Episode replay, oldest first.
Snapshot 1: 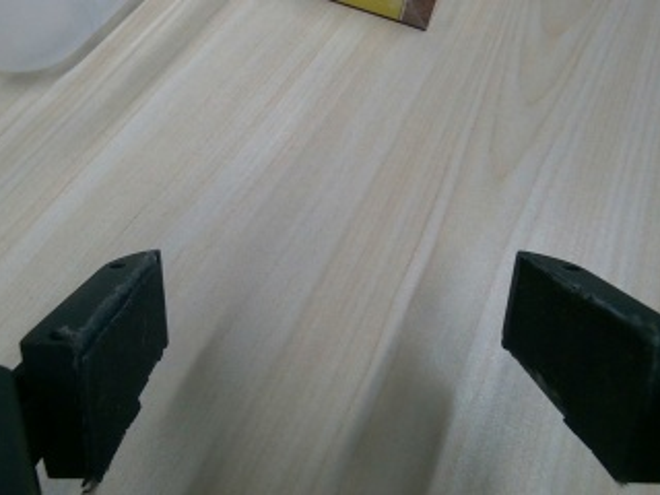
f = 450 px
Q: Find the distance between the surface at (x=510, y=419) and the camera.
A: About 0.121 metres.
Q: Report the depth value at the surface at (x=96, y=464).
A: Depth: 0.064 metres.
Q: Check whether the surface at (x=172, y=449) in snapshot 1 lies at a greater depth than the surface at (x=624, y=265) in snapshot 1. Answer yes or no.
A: no
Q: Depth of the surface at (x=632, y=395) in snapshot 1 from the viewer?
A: I'd estimate 0.069 metres.
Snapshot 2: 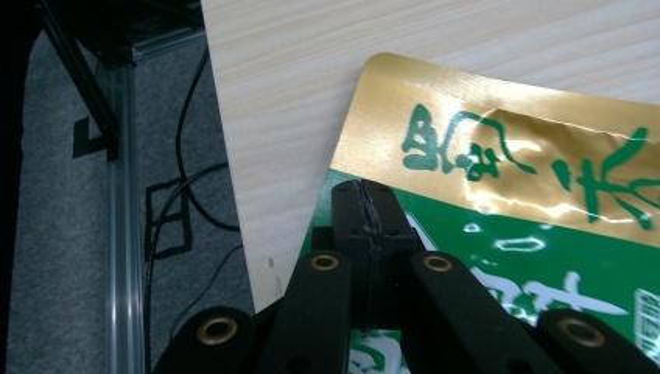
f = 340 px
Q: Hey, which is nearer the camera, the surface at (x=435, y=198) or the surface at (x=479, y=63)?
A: The surface at (x=435, y=198).
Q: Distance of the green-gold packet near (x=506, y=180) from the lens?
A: Estimated at 0.128 metres.
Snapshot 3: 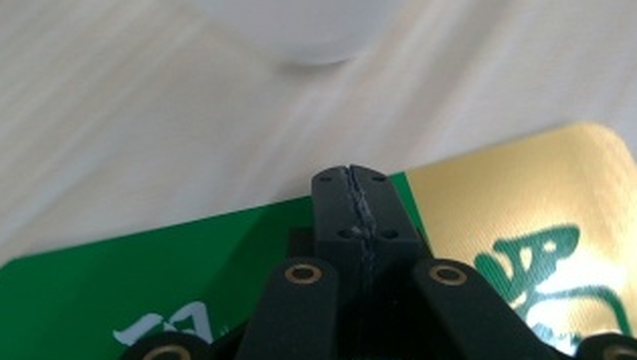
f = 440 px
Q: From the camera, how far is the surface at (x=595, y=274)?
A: About 0.116 metres from the camera.
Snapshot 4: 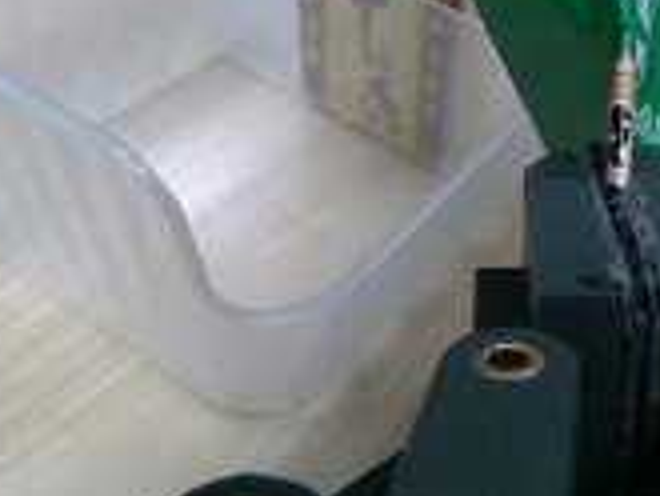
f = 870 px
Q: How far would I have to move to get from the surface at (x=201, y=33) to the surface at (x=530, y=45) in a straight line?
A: 0.217 metres
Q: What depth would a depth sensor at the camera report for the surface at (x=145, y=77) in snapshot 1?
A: Looks like 0.158 metres.
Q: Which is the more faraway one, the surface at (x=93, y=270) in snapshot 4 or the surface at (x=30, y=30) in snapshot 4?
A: The surface at (x=30, y=30) in snapshot 4 is deeper.
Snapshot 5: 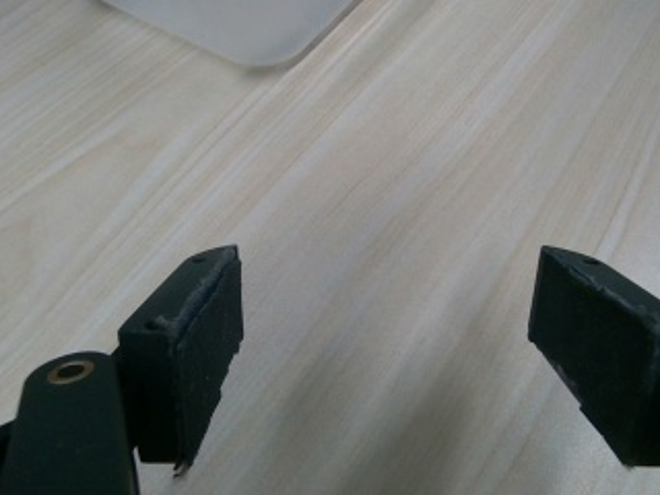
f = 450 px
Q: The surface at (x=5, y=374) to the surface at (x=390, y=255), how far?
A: About 0.125 metres, straight-line.
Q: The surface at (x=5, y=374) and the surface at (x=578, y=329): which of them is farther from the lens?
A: Farther: the surface at (x=5, y=374)
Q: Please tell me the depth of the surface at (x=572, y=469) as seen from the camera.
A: The surface at (x=572, y=469) sits about 0.114 metres away.
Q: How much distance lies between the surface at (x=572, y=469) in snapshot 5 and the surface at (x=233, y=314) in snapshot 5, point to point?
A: Around 0.097 metres.
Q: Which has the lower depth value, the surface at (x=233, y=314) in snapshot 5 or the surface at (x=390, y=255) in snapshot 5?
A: The surface at (x=233, y=314) in snapshot 5 is nearer the lens.
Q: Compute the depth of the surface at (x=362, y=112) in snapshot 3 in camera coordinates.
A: It's 0.126 metres away.
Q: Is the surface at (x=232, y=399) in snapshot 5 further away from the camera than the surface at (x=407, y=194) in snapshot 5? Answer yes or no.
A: no
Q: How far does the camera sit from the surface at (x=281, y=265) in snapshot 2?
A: Depth: 0.136 metres.
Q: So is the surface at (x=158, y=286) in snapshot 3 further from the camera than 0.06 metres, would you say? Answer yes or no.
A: yes
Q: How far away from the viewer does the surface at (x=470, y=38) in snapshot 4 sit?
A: 0.240 metres.
